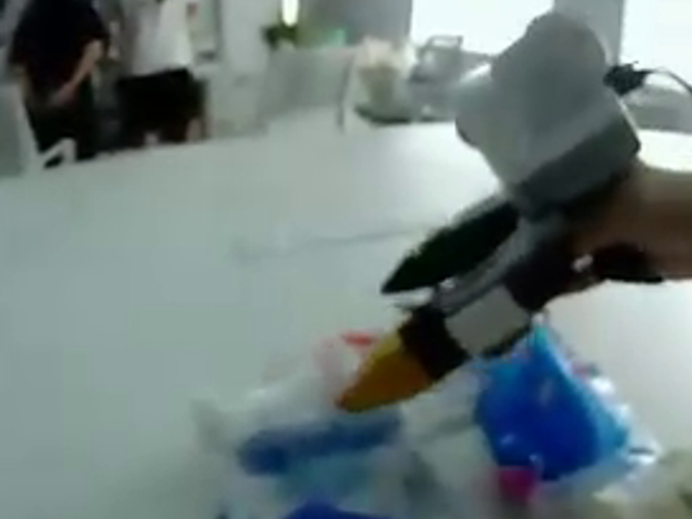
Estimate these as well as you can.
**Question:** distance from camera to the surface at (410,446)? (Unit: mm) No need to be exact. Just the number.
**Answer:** 270

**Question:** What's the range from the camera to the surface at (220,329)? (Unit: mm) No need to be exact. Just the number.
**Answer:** 417

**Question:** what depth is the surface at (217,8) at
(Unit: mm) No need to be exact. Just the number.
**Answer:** 4891

